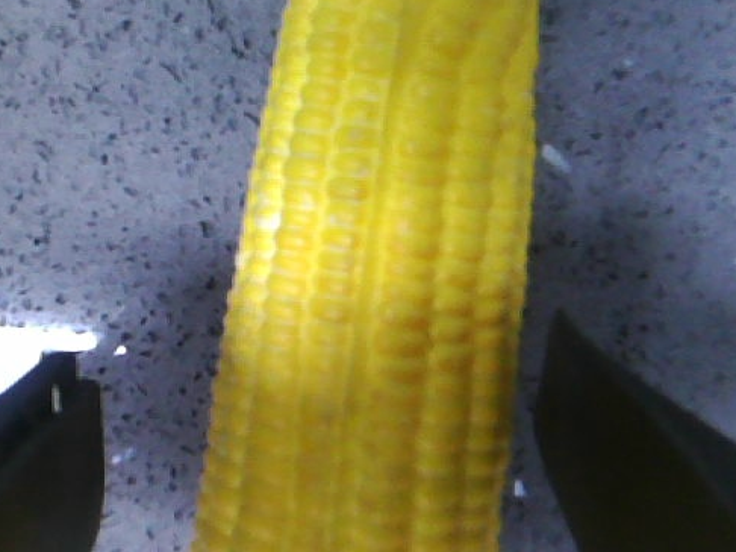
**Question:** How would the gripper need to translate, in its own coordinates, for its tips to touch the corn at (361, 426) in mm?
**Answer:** 6 mm right; 0 mm down; 6 mm back

